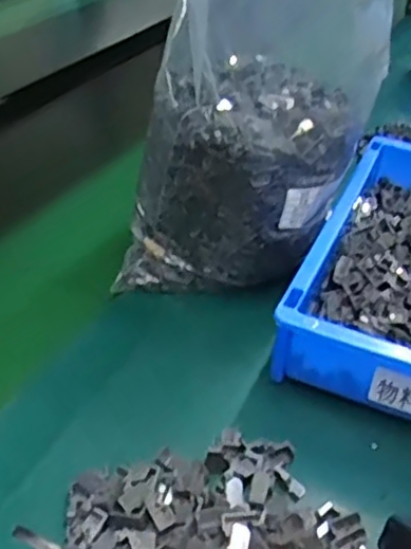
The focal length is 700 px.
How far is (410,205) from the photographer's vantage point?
62.8 cm

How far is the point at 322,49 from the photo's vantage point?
556 mm

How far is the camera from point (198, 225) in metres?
0.517

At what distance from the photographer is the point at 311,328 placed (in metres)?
0.441

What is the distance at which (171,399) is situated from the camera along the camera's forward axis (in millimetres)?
475

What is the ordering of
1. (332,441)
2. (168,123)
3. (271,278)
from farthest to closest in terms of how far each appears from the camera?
1. (271,278)
2. (168,123)
3. (332,441)

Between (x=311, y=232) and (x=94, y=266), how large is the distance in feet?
0.602

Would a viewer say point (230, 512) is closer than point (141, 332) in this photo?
Yes

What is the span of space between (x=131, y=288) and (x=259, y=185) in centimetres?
14.3

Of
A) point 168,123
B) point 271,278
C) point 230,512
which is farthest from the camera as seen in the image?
point 271,278

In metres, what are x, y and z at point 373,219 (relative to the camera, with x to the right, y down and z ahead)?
(0.146, -0.048, 0.607)

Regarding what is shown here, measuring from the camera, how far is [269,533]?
0.382 metres

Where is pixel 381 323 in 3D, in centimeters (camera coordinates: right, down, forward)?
(12.3, 3.4, 48.8)

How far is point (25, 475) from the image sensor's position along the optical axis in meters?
0.400

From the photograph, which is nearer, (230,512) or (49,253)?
(230,512)

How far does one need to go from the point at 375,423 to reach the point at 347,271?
0.121 m

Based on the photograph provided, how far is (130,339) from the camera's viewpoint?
0.524 m

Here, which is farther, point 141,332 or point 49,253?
point 49,253

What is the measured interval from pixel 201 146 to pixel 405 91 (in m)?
0.630

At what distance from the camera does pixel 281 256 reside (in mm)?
540

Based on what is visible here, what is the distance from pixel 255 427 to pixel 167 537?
0.110 m

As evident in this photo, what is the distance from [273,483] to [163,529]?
7.4cm

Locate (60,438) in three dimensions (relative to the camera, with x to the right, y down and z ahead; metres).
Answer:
(-0.086, 0.098, 0.421)
